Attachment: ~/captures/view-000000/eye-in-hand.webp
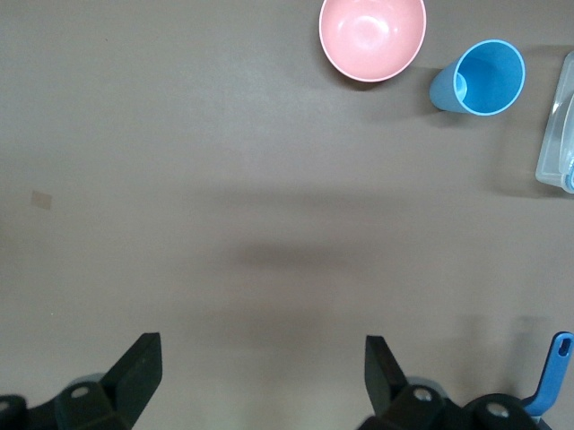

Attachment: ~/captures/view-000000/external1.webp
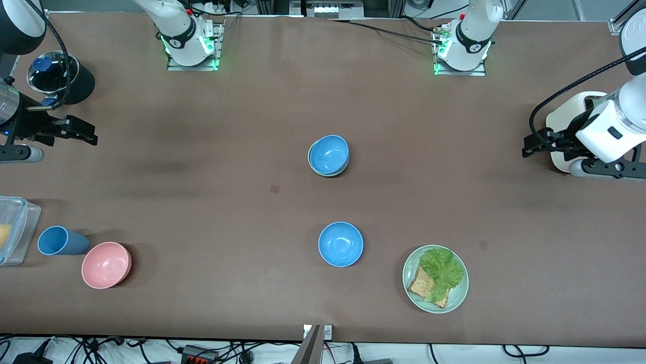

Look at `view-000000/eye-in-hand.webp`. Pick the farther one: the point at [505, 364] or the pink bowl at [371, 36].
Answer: point at [505, 364]
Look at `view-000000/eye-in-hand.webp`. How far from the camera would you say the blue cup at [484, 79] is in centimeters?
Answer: 45.9
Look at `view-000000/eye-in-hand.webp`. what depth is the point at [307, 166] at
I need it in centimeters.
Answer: 52.4
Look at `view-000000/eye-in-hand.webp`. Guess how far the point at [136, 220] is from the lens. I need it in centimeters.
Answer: 54.1
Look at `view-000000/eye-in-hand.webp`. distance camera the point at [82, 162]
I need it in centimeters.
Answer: 52.1
